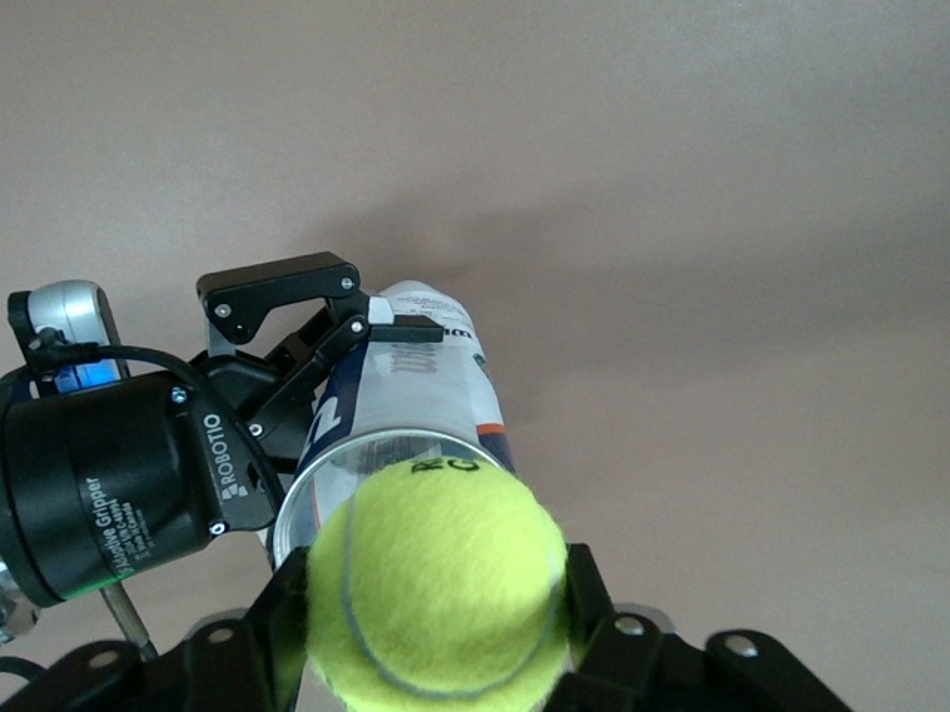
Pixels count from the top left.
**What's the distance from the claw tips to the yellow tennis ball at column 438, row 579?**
43 mm

